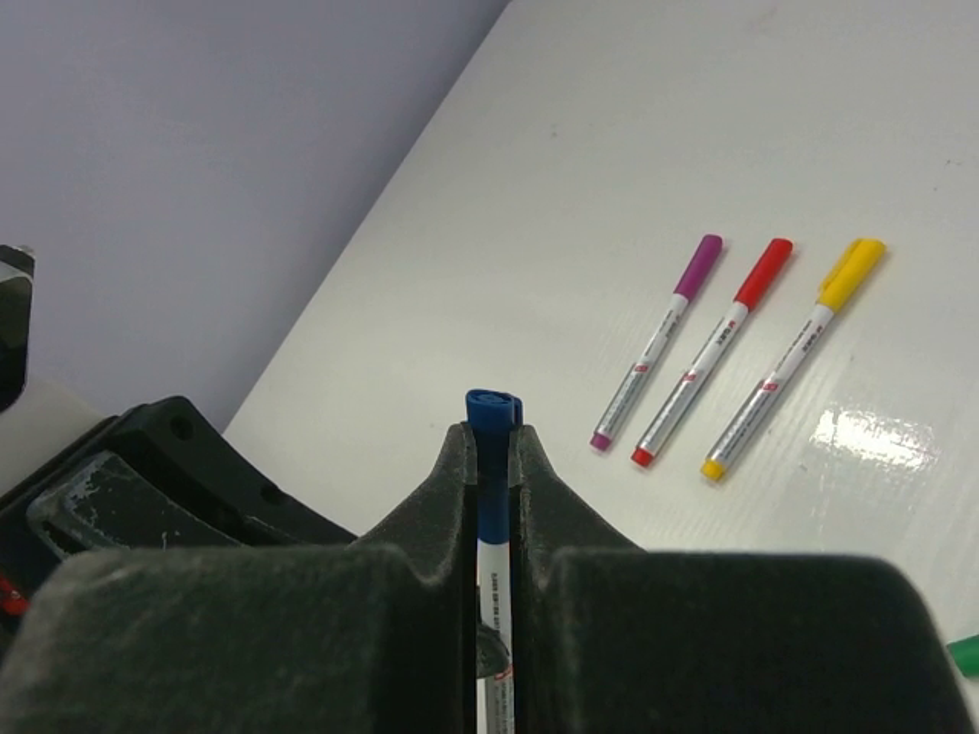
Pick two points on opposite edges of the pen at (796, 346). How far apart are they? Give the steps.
Physical span ≈ 14.0 cm
Edges: (705, 475), (872, 240)
Span in the image = √((872 − 705)² + (475 − 240)²) = 288 px
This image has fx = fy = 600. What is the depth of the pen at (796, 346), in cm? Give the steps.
Distance = focal length × physical span / span in the image = 600 × 14.0 / 288 = 29.2 cm
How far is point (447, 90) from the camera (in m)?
0.733
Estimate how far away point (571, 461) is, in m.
0.347
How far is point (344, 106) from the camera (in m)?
0.663
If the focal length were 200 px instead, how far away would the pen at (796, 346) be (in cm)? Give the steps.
Distance = focal length × physical span / span in the image = 200 × 14.0 / 288 = 9.7 cm
